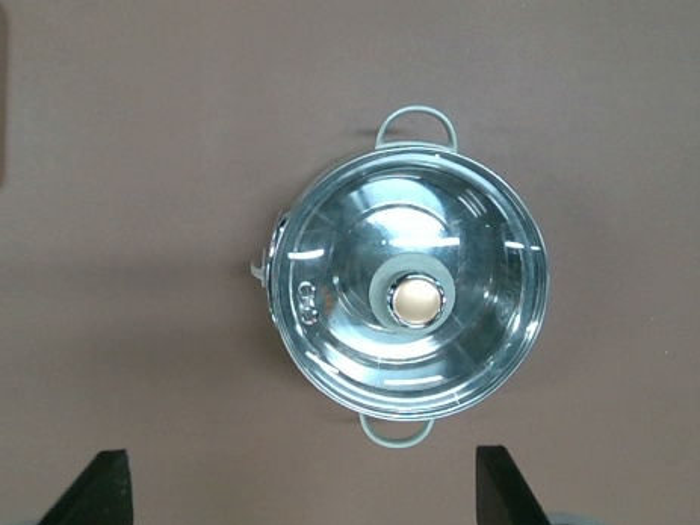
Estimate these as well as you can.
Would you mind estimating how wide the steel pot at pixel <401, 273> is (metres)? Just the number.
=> 0.242
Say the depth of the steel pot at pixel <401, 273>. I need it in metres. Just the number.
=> 0.467
